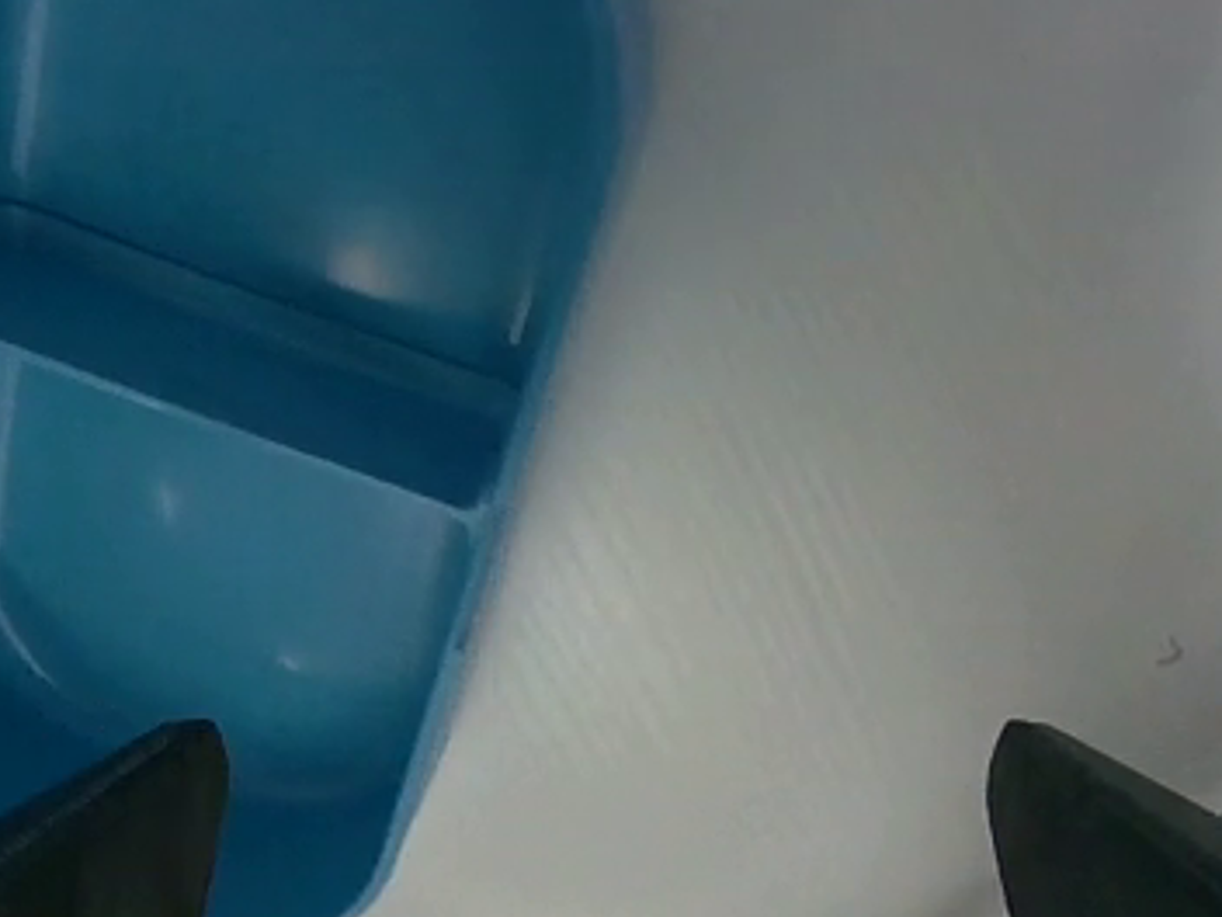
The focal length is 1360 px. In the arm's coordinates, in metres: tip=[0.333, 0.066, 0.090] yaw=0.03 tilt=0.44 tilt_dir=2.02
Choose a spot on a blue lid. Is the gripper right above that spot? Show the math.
Blue lid: at (237, 36)
Where the gripper would land: (704, 469)
Offset right in the image ≈ -0.071 m
Offset up in the image ≈ 0.066 m
Image right, in the arm's axes = (cos(yaw), sin(yaw)) = (cos(0.03), sin(0.03)) = (1.000, 0.030)
Image up, in the arm's axes = (-sin(yaw), cos(yaw)) = (-0.030, 1.000)
Move = offset right · image right + offset up · image up = -0.071 · (1.000, 0.030) + 0.066 · (-0.030, 1.000) = (-0.073, 0.064) m
Target = tip + move = (0.333, 0.066) + (-0.073, 0.064) = (0.260, 0.130) m
Distance to move = √((-0.073)² + 0.064²) = 0.097 m
Lined up (within 0.02 m)? 0.097 ≥ 0.02, so no
